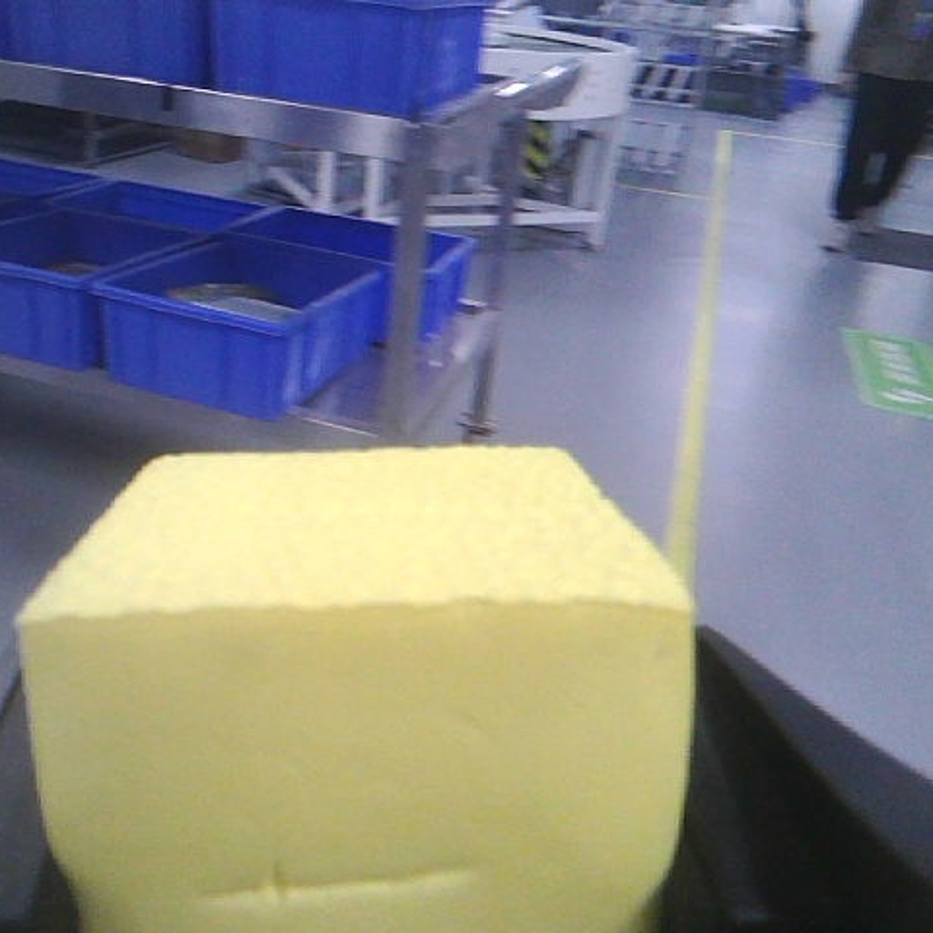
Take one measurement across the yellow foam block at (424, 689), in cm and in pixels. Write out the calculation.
Real size ≈ 5.5 cm
Endpoints: (24, 689), (692, 689)
Apparent size = 692 − 24 = 668 px
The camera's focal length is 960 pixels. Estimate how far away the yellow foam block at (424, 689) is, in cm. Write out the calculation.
Distance = focal length × real size / apparent size = 960 × 5.5 / 668 = 7.9 cm
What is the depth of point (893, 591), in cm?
193.3
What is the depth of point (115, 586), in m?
0.08
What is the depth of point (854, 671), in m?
1.70
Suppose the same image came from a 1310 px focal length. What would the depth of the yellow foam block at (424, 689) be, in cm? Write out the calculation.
Distance = focal length × real size / apparent size = 1310 × 5.5 / 668 = 10.8 cm
